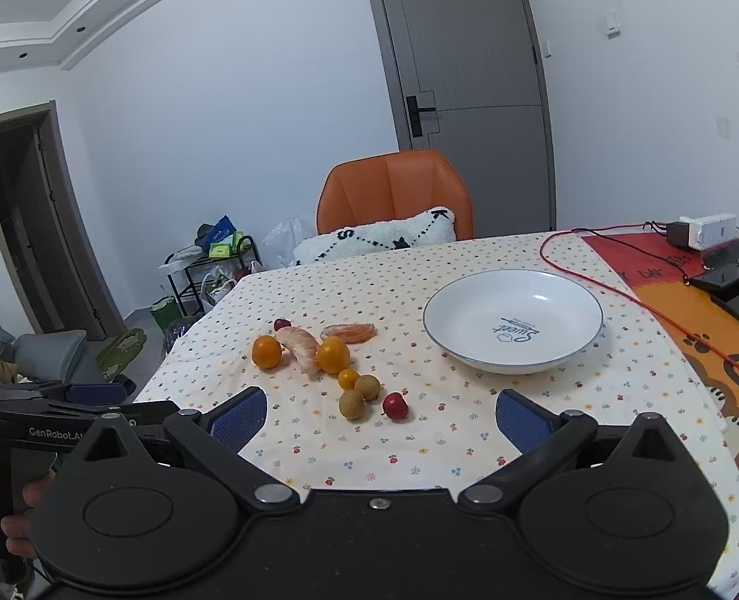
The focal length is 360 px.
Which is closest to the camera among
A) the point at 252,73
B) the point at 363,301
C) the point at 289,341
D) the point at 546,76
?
the point at 289,341

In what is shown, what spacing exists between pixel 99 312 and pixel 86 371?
4.997 feet

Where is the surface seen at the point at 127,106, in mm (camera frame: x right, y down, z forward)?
(-1727, -1377, 1832)

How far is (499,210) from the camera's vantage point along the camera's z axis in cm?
201.7

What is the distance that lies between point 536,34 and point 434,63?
2.149ft

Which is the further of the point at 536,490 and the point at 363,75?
the point at 363,75

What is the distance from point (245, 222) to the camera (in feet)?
7.235

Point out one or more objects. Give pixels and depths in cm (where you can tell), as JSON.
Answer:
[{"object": "empty white bowl", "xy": [581, 343]}, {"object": "red fruit", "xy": [395, 406], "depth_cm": 32.2}]

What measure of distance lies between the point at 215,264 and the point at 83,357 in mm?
1071

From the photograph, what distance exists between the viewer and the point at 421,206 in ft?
3.673

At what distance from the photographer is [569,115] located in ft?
4.663

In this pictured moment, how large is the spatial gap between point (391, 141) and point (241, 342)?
1718mm

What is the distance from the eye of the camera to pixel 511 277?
46.6 centimetres

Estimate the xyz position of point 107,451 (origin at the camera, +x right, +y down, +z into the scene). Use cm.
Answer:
(-6.6, 3.8, 6.6)

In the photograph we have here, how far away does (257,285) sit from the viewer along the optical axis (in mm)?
725

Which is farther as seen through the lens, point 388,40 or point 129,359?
point 129,359

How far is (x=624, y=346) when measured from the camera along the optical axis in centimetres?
33.2

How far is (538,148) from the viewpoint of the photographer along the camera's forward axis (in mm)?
1797
